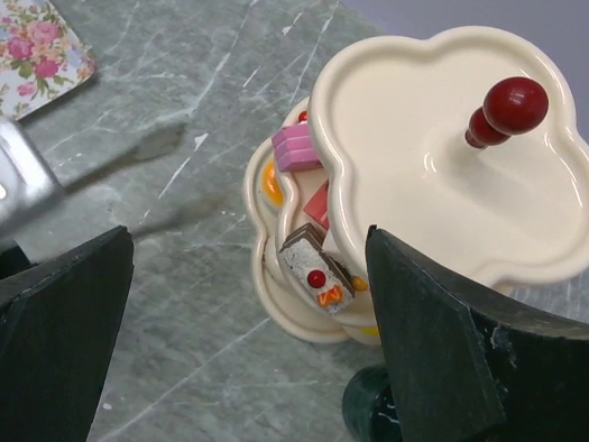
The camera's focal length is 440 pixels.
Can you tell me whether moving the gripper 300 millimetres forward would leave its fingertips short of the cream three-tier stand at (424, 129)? Nope.
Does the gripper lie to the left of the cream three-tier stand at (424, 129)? Yep.
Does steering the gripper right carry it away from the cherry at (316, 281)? Nope.
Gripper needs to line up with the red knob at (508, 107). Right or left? right
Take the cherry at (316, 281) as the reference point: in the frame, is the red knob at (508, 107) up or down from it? up
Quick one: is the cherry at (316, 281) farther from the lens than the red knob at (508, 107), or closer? farther
